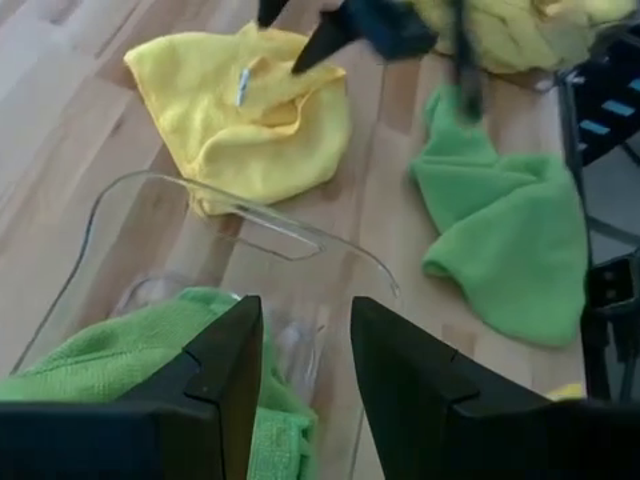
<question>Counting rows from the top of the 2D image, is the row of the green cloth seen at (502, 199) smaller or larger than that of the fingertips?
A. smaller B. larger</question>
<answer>A</answer>
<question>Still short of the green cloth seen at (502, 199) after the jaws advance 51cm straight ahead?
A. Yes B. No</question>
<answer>B</answer>
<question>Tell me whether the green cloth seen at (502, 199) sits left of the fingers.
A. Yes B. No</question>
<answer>B</answer>
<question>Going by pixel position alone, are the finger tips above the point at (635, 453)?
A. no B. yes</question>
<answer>B</answer>
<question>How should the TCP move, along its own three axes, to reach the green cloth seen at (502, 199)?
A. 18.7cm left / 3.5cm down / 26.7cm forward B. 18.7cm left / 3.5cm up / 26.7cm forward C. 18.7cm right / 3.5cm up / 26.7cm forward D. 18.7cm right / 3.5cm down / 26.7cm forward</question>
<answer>D</answer>
